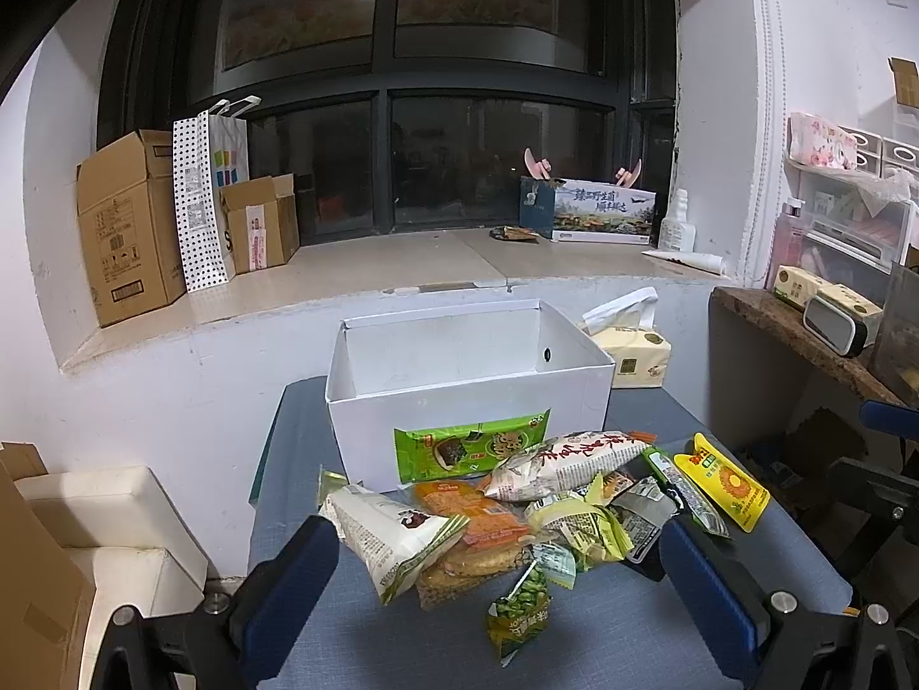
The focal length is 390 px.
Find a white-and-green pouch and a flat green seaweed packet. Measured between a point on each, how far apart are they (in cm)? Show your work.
White-and-green pouch: at (395, 538), depth ≈ 23.2 cm
Flat green seaweed packet: at (471, 452), depth ≈ 37.7 cm
Offset in the image plane ≈ 5.5 cm
Depth offset = 37.7 − 23.2 = 14.5 cm
Straight-line distance = √(offset in the image plane² + depth offset²) = √(5.5² + 14.5²) = 15.5 cm
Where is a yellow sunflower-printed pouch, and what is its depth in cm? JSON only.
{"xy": [723, 490], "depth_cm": 37.9}
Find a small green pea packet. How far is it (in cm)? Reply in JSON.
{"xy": [519, 614], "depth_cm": 25.5}
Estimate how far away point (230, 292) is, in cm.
60.4
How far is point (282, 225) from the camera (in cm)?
71.8
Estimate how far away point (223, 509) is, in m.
0.663
